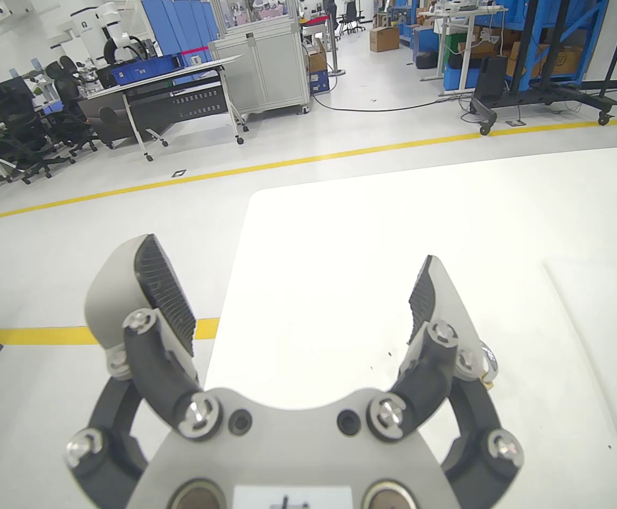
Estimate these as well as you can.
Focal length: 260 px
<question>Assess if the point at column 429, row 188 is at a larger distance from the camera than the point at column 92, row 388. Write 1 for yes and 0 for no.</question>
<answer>0</answer>
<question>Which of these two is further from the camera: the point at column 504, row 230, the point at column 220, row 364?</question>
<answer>point at column 504, row 230</answer>
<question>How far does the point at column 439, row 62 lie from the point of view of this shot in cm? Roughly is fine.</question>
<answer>289</answer>
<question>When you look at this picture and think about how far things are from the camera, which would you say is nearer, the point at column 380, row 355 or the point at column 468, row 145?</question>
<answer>point at column 380, row 355</answer>
